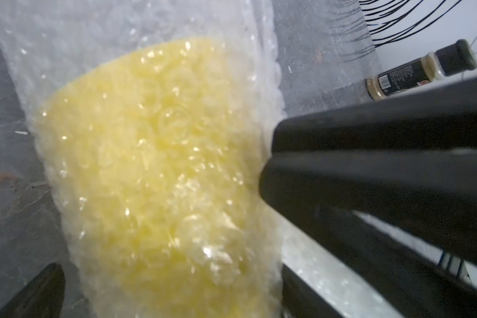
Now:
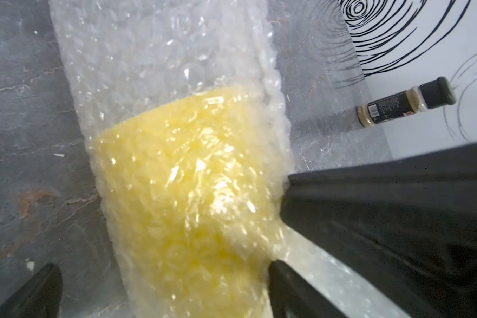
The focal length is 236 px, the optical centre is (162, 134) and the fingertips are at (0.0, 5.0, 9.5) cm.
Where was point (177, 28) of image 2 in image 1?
out of view
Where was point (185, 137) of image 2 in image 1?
[152, 94]
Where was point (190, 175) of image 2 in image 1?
[160, 142]
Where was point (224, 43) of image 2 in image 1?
out of view
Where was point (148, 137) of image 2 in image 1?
[105, 96]
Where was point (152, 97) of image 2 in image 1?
[107, 50]
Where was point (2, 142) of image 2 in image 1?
out of view
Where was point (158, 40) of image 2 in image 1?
out of view
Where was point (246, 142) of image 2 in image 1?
[229, 100]
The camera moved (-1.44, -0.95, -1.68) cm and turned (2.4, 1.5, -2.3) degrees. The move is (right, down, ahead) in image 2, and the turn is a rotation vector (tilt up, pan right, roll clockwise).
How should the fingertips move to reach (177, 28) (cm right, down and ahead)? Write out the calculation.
Same point in image 1: out of view, so can't triangulate
Depth by eye ≈ 8.9 cm
Right of the camera ≈ 0.6 cm
Down from the camera ≈ -3.8 cm
Offset = (right, down, depth) − fingertips = (0.6, -3.8, 8.9) − (0.0, 5.0, 9.5) = (0.6, -8.8, -0.6) cm
Between the fingers? no
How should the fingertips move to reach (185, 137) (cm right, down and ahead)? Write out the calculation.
Same point in image 1: (152, 94)
Lens distortion: small
With the camera's turn undone = (152, 94) rotated by (-2.4, -1.5, 2.3) degrees = (147, 104)
Shift in x = 147 − 185 = -38 px
Pixels from centre = 147 − 162 = -15 px
Depth = (focal length × move right − pixels from centre × move ahead) / shift = (236 × (-1.44) − (-15) × (-1.68)) / (-38) = (-339.84 − 25.2) / (-38) = -365.04 / (-38) = 9.6 cm
Right of the camera = (x − centre x) × depth / focal length = (185 − 162) × 9.6 / 236 = 0.9 cm
Down from the camera = (y − centre y) × depth / focal length = (137 − 134) × 9.6 / 236 = 0.1 cm
Offset = (right, down, depth) − fingertips = (0.9, 0.1, 9.6) − (0.0, 5.0, 9.5) = (0.9, -4.9, 0.1) cm
Between the fingers? no
